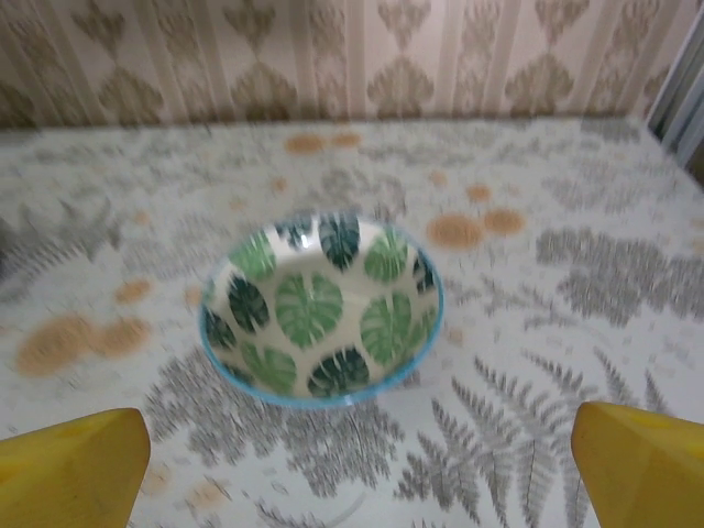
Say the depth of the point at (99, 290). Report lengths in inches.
About 11.7 in.
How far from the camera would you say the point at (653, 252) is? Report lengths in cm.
Depth: 30.7 cm.
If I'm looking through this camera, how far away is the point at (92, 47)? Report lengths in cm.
Roughly 41.2 cm from the viewpoint.
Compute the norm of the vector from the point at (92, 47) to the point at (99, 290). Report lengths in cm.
Close to 26.6 cm.
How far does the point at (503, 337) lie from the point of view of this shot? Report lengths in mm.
About 262 mm.
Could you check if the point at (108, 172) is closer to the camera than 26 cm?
No
